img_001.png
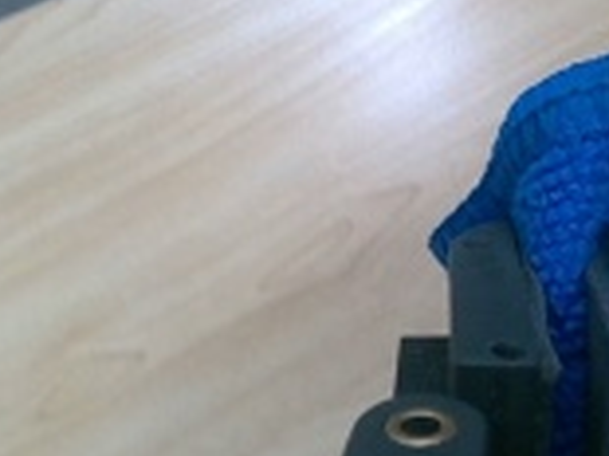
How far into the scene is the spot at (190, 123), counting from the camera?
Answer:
Approximately 12.5 inches.
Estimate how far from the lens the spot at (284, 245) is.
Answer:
Approximately 10.7 inches.
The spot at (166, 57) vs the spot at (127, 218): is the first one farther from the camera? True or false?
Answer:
True.
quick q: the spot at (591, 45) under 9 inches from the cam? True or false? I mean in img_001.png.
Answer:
False.
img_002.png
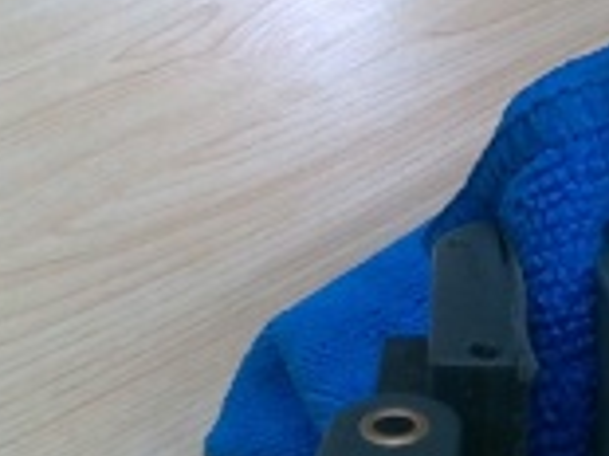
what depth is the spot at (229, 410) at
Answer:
Approximately 6.6 inches.
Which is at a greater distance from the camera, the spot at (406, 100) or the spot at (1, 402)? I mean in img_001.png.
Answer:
The spot at (406, 100).
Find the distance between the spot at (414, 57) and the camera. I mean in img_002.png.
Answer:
Approximately 9.7 inches.
